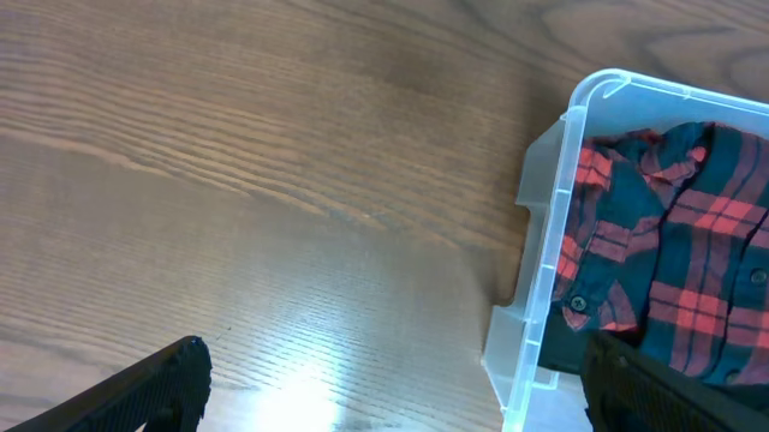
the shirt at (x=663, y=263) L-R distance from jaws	right: 20.6 centimetres
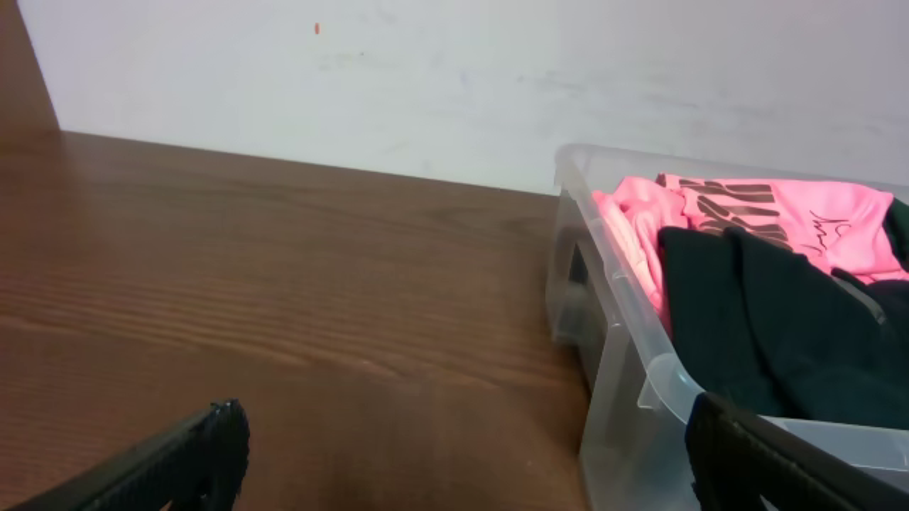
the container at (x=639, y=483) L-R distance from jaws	right: 8.7 centimetres
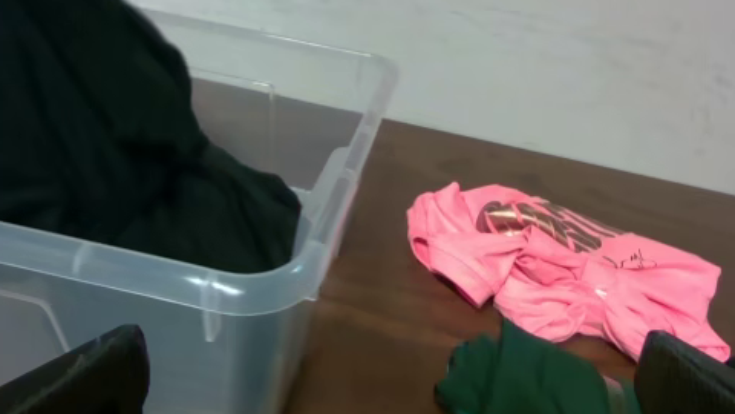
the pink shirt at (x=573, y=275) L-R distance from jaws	right: 12.5 centimetres
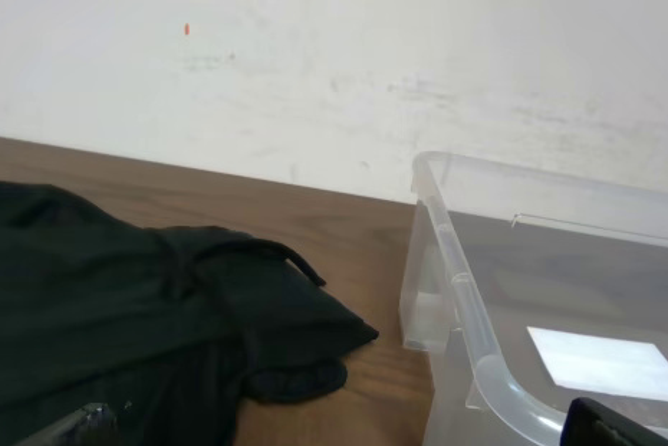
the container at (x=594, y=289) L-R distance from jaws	right: 24.4 centimetres
